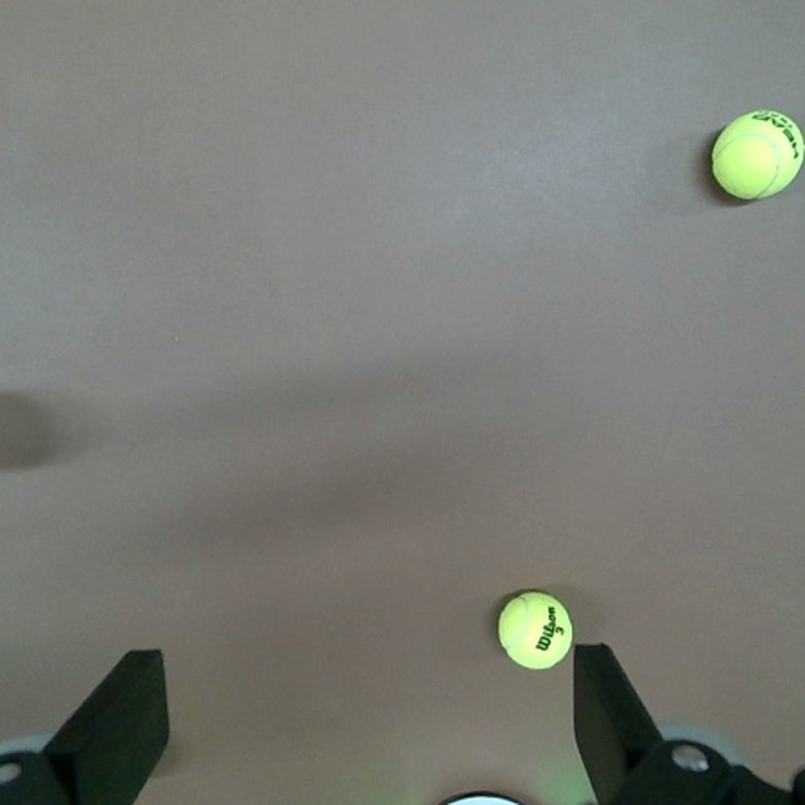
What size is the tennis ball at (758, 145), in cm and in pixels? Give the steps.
Real size ~ 6.5 cm
Endpoints: (758, 112), (758, 198)
Size in pixels = 198 - 112 = 86 px
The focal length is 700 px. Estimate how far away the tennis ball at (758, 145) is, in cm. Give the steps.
Depth = focal length * real size / size in pixels = 700 * 6.5 / 86 = 52.9 cm
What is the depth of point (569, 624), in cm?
64.4
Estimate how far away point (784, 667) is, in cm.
68.5
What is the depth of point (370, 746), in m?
0.730
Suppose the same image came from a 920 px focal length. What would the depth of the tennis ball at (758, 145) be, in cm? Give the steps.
Depth = focal length * real size / size in pixels = 920 * 6.5 / 86 = 69.5 cm
